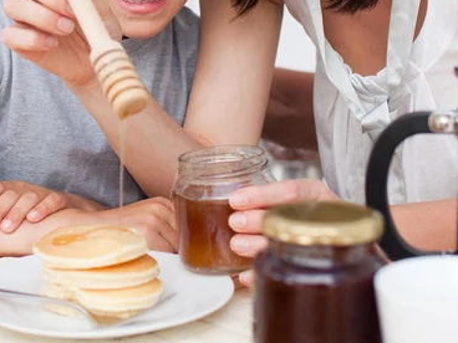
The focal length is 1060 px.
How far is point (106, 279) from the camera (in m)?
1.010
